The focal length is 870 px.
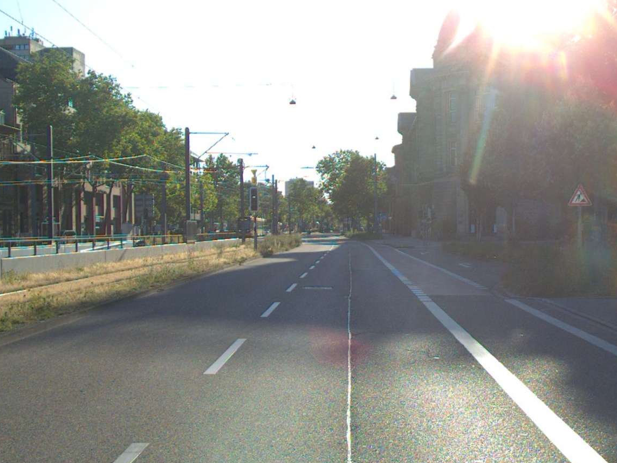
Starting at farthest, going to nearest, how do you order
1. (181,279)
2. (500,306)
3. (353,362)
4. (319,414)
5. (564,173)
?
(564,173)
(181,279)
(500,306)
(353,362)
(319,414)

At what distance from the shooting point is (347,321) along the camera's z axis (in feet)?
47.1

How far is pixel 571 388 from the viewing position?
8277mm

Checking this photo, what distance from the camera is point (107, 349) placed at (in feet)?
37.2

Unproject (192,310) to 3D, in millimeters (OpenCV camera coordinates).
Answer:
(-2138, 1391, 16475)

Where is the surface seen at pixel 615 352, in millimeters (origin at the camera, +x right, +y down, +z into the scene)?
(3846, 1455, 10616)

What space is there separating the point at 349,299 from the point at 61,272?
11.5 metres

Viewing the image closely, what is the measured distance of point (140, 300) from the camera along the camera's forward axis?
18.4 m

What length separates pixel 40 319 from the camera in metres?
13.7

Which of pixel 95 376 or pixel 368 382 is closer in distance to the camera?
pixel 368 382

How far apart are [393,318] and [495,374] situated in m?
5.75

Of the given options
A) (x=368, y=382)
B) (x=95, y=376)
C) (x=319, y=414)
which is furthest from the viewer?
(x=95, y=376)

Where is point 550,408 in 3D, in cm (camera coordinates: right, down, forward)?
(207, 146, 734)

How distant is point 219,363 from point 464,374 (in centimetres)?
274

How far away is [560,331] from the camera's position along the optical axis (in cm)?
1281

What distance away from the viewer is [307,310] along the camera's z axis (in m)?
16.4

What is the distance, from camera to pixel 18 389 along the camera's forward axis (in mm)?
8575

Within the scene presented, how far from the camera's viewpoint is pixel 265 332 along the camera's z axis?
42.7 ft

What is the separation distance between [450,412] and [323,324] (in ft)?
22.2

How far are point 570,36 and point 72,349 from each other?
1774 inches

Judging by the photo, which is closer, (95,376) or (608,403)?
(608,403)

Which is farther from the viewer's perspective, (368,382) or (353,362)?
(353,362)

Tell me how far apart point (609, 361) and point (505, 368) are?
54.5 inches
